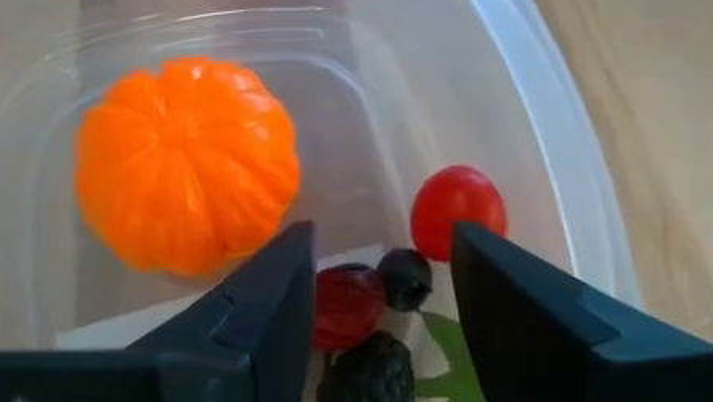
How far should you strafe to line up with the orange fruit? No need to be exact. Left: 4 cm
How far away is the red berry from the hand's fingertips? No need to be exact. 3 cm
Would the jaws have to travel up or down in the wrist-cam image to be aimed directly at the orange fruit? Up
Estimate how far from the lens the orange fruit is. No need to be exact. 11 cm
